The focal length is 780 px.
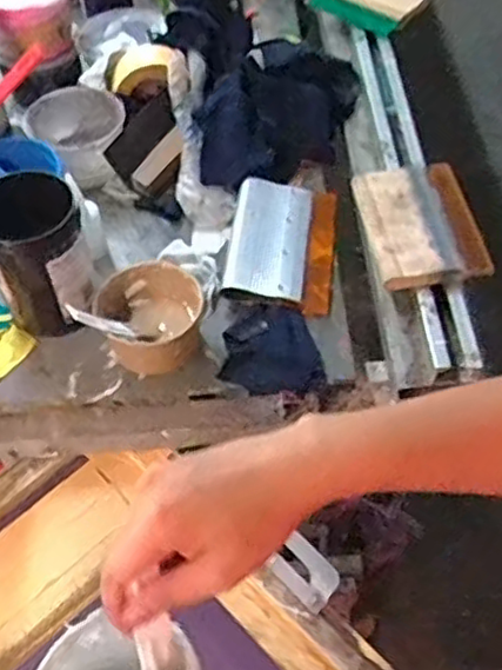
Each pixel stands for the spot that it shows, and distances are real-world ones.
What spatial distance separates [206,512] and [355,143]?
2.471ft

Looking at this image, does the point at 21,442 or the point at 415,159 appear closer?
the point at 21,442

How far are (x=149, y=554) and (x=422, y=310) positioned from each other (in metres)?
0.521

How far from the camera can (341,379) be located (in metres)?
0.830

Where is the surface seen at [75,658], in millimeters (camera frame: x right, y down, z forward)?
(-114, 211, 502)

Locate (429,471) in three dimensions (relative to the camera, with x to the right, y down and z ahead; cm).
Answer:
(10.5, 8.1, 45.4)

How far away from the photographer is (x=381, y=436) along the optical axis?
45.1 centimetres

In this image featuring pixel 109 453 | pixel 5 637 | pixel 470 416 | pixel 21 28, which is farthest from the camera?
pixel 21 28

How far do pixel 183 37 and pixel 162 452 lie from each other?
559mm

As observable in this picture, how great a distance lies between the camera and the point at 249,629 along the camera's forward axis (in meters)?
0.800

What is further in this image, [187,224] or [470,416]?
[187,224]

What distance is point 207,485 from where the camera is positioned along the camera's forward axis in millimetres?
411

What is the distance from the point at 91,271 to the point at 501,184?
1.511 meters

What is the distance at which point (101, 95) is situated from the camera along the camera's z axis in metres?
0.992

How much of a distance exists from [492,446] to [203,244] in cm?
56.1

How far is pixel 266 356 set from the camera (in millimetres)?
830

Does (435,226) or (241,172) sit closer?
(435,226)

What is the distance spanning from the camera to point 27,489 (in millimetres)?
875

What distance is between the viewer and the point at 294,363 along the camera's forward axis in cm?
82.3

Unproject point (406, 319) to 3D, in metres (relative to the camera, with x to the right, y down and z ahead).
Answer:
(0.173, -0.016, 0.861)

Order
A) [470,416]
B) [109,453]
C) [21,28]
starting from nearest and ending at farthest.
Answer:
[470,416] → [109,453] → [21,28]

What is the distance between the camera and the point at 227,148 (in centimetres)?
97.4

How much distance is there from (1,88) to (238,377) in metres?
0.463
